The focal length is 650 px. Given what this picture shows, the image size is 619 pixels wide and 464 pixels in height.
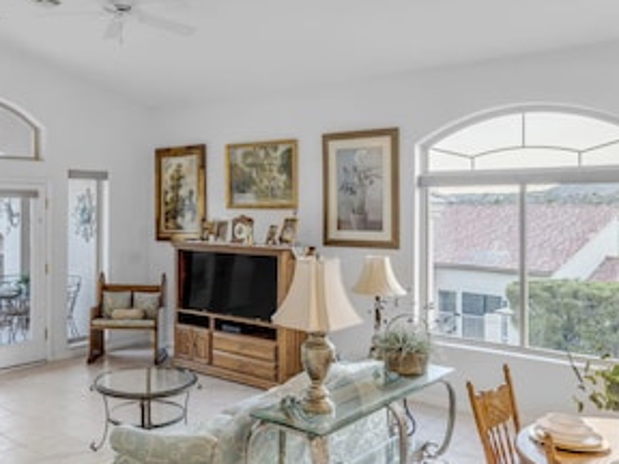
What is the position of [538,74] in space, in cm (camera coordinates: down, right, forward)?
(-127, 178, 543)

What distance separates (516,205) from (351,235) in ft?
4.98

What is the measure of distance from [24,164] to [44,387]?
92.1 inches

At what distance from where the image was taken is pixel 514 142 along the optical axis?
575cm

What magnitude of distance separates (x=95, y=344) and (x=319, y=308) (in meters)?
4.69

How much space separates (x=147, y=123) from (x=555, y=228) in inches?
189

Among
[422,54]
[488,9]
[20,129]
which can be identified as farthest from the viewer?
[20,129]

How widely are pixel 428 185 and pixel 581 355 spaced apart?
1.80m

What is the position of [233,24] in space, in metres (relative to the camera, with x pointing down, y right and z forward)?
(-1.74, -0.65, 5.35)

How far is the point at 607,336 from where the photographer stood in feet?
17.8

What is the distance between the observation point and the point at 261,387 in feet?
21.2

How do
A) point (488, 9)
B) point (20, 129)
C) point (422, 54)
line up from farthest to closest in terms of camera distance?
point (20, 129) → point (422, 54) → point (488, 9)

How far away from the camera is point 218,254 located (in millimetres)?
6923

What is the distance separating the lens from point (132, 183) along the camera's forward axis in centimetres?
783

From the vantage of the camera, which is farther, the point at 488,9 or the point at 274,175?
the point at 274,175

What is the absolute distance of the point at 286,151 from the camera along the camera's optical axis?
682 cm

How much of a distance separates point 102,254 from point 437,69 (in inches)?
170

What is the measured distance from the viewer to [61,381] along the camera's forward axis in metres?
6.34

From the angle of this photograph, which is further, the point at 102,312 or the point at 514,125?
the point at 102,312

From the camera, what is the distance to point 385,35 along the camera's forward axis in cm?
527

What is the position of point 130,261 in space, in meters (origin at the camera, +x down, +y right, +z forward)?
(0.35, -2.23, 7.88)

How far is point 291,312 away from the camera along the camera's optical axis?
3207mm
